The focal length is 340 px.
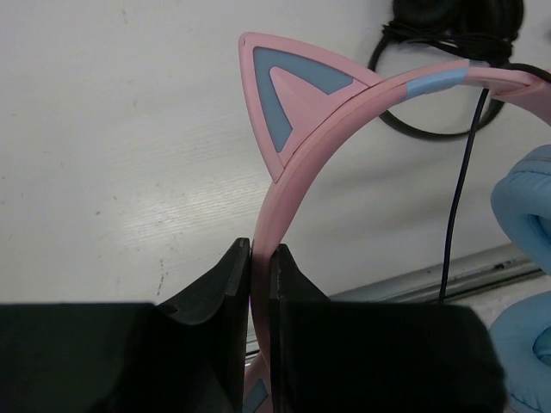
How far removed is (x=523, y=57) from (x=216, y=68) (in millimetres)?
350

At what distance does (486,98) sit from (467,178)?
9.2 cm

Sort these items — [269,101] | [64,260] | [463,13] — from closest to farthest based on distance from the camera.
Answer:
[269,101], [463,13], [64,260]

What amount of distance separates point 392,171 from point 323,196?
83 mm

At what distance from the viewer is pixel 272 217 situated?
0.12m

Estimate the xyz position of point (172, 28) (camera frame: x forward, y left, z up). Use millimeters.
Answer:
(383, 118, 207)

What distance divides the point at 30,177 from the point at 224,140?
0.23m

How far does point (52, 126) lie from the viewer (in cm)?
38.1

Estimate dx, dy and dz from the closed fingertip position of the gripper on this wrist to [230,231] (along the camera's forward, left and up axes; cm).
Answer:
(23.0, 4.4, -0.7)

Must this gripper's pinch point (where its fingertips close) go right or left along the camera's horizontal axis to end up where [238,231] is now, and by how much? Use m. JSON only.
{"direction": "left", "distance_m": 0.036}

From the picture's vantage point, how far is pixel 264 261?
0.12 metres

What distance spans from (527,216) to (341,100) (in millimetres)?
111

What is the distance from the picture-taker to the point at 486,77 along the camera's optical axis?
119mm

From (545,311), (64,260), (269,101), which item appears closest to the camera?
(269,101)

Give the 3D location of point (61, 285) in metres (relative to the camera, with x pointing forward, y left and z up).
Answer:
(0.379, 0.242, -0.086)

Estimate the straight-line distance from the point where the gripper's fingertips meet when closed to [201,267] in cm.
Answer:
24.7

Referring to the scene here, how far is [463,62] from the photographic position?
11.7 centimetres

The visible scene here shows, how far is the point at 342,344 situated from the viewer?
0.03 m

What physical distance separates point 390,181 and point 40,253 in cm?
40.3

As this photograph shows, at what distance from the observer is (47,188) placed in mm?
380

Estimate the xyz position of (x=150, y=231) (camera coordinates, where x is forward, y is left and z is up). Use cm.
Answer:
(38.0, 14.1, -2.5)

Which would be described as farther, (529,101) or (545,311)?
(545,311)

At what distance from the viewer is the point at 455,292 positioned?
378 millimetres

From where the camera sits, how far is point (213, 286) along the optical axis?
0.305 feet

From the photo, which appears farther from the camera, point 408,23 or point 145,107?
point 145,107

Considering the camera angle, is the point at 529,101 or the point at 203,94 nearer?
the point at 529,101

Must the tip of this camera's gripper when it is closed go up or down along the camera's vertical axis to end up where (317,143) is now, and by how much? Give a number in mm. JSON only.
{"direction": "up", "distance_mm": 40}
